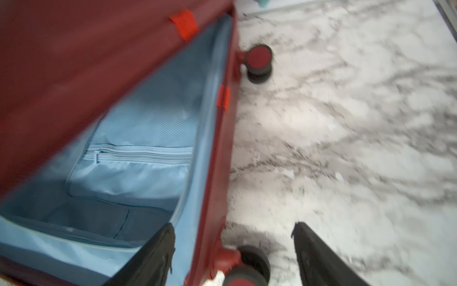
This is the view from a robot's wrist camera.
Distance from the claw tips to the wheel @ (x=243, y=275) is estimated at 4.9 inches.
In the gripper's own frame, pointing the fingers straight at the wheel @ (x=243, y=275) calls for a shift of 0.6 inches to the right and 4.6 inches down.
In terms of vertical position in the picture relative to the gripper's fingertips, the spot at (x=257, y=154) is further up.
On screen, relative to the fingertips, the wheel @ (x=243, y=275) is lower.
